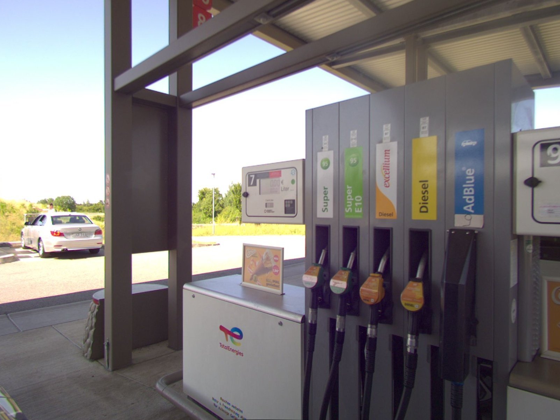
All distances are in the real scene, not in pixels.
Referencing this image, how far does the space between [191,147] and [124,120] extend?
80 cm

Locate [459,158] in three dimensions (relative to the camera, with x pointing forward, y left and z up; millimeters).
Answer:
(1300, -648, 181)

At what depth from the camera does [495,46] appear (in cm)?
119

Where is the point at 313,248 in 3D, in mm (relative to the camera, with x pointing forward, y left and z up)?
(15046, -1401, -1595)

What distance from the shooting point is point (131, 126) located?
3.39 metres

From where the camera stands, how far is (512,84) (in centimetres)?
127

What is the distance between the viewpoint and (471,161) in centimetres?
125

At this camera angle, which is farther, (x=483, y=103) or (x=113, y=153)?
(x=113, y=153)

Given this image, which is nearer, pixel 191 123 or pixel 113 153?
pixel 113 153

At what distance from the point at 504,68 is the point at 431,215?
0.58 m

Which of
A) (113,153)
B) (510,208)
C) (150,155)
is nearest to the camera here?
(510,208)

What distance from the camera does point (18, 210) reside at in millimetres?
43619

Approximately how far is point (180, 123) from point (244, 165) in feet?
6.61

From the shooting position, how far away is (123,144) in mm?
3243

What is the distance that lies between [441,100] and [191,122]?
3050mm

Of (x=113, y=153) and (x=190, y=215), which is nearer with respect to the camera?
(x=113, y=153)

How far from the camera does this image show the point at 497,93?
4.28 feet

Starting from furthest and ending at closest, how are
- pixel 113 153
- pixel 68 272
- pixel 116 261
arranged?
pixel 116 261 → pixel 68 272 → pixel 113 153

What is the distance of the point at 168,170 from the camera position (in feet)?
12.4

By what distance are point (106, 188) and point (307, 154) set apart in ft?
7.30

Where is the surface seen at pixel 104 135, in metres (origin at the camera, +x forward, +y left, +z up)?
(3.22, 1.66, 0.69)

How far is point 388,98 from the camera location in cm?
143

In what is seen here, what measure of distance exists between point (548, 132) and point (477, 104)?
25cm
